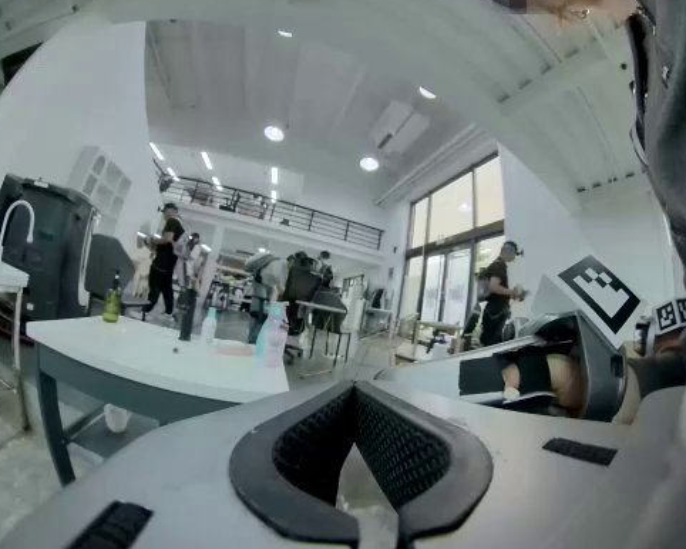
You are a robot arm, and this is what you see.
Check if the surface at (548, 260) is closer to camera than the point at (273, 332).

no

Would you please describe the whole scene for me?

A dark gripper is in the foreground, with a white-topped table holding several bottles to the left. Several people are standing or working further back in a high-ceilinged room with white walls. There is a railed upper level at the back, and tall windows to the right of it.

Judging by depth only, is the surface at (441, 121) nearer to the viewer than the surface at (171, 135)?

yes

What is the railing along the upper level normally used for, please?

Keeping people from falling

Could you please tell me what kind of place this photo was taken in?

A large, bright indoor workspace

